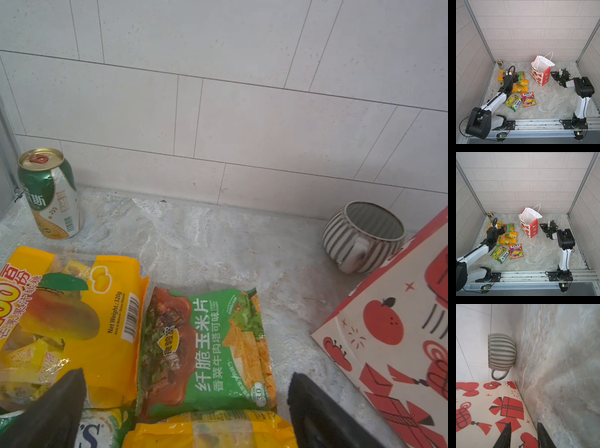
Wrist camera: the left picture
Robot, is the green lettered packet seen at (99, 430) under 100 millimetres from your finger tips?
no
